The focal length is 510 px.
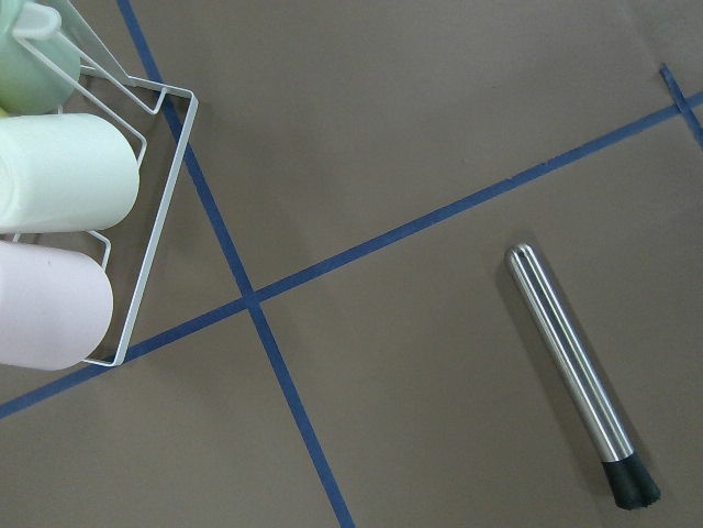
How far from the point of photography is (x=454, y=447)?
0.39m

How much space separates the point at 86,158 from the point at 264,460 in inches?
9.60

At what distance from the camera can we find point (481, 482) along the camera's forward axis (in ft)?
1.27

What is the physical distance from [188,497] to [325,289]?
186mm

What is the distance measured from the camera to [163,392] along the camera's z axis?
0.39 m

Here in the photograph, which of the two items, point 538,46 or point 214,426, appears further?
point 538,46

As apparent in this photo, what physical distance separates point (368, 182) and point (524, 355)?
186 millimetres

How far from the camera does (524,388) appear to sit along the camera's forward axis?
0.40 m

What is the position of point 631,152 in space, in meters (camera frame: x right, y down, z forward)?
(0.233, -0.096, 0.427)

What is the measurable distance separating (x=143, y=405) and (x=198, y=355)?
0.06 m

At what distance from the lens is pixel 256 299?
1.325ft

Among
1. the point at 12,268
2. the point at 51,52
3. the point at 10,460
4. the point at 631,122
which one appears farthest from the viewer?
the point at 631,122

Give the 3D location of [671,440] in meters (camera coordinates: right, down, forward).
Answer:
(0.248, 0.135, 0.395)

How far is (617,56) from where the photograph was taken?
1.438 ft

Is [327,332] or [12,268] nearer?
[12,268]

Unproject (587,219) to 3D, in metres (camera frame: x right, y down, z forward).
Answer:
(0.192, -0.039, 0.418)

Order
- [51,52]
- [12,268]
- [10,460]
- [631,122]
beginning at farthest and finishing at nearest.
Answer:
[631,122]
[10,460]
[51,52]
[12,268]

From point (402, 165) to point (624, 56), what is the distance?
0.22 meters

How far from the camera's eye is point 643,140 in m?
0.43

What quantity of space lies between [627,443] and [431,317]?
0.559 feet

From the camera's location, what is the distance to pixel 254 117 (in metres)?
0.42

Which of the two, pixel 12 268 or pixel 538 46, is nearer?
pixel 12 268

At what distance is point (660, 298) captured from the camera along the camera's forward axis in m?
0.41
